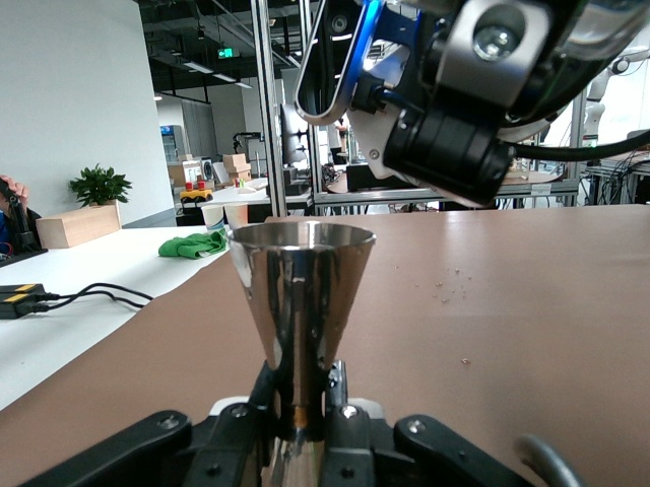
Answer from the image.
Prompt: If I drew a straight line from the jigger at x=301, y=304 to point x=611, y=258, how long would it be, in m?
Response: 0.807 m

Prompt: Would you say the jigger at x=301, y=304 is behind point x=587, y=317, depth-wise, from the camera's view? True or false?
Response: False

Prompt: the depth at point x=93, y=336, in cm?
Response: 57.2 cm

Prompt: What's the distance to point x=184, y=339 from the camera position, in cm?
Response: 52.5 cm

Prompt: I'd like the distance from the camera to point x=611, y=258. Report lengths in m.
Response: 0.714 m

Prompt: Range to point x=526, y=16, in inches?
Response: 6.0 in

